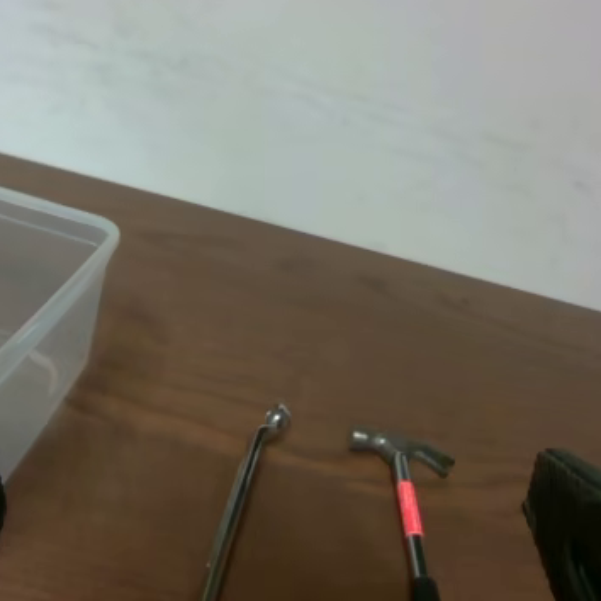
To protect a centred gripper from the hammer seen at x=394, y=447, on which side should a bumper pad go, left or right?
right
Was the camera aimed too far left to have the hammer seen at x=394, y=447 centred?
yes
